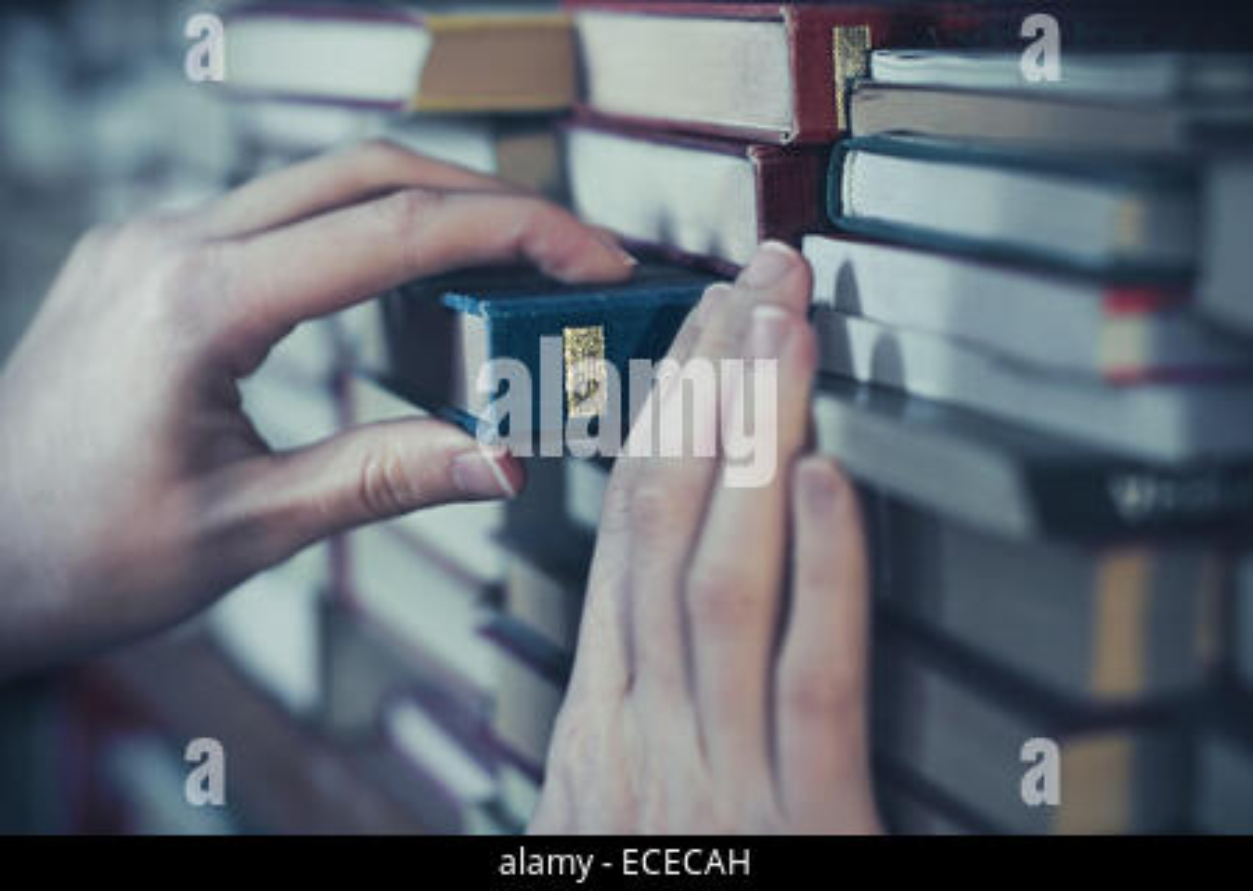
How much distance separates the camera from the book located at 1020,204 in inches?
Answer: 26.6 in
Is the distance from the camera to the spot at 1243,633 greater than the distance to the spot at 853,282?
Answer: No
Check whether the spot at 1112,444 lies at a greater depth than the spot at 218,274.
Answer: No
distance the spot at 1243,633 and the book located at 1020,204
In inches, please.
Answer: 6.0 in
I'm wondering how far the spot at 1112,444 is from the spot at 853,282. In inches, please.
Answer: 5.5 in
